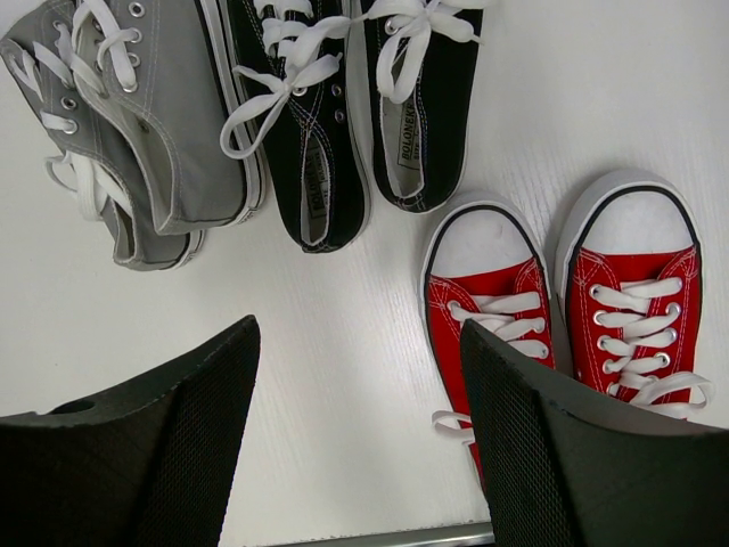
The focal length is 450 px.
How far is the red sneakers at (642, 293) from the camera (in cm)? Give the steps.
Real size ≈ 8.5 cm
Edges: (561, 298), (702, 291)
Apparent size = √((702 - 561)² + (298 - 291)²) = 141 px
Distance = focal length · real size / apparent size = 450 · 8.5 / 141 = 27.1 cm
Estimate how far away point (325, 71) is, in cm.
25.2
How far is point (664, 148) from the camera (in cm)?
29.8
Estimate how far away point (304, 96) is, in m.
0.26
